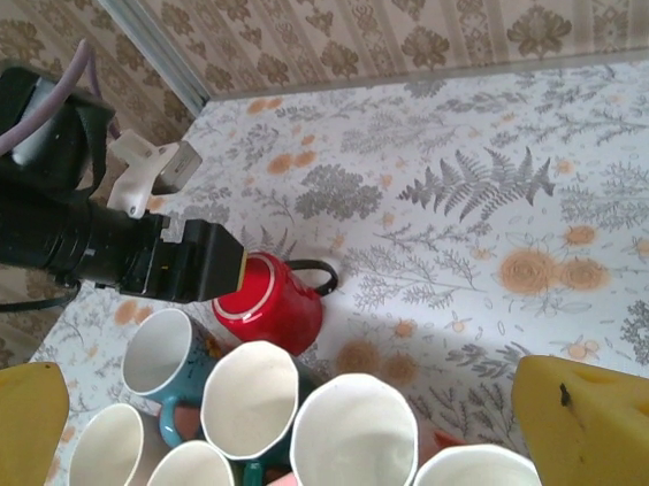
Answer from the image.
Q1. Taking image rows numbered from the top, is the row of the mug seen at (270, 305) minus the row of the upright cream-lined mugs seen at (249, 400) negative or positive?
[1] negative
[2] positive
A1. [1]

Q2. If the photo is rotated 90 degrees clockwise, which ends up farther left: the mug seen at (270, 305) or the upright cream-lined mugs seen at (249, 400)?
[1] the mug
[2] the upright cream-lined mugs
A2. [2]

